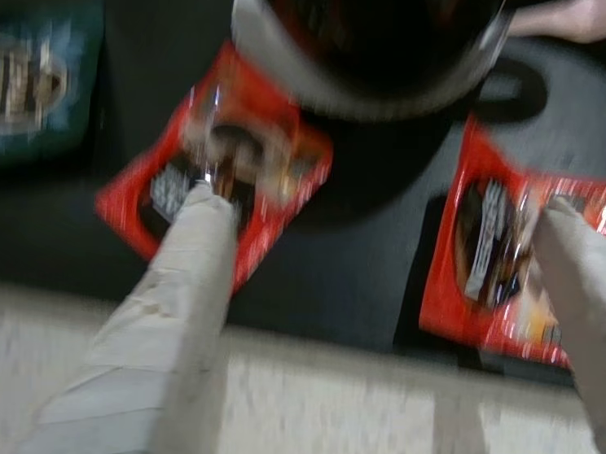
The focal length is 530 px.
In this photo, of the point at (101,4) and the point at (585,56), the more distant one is the point at (101,4).
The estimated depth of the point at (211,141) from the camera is 8 inches.
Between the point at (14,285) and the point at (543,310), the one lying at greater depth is the point at (14,285).
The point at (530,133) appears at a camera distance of 7 inches.
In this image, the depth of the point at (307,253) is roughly 7 inches.
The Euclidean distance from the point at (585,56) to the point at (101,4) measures 8 inches.
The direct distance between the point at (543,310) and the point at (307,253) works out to 3 inches.
